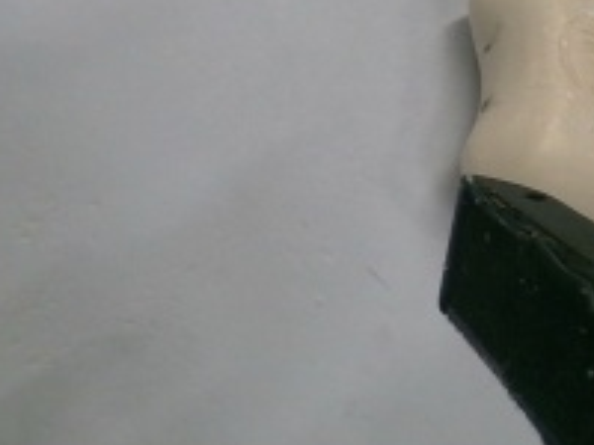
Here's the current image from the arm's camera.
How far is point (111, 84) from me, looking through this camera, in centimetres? roughly 17.7 centimetres
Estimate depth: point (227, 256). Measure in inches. roughly 6.5 inches
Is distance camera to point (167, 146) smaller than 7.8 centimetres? no
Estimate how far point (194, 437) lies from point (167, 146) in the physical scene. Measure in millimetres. roughly 77 millimetres
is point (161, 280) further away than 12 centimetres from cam yes
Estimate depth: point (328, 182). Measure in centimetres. roughly 18.4 centimetres
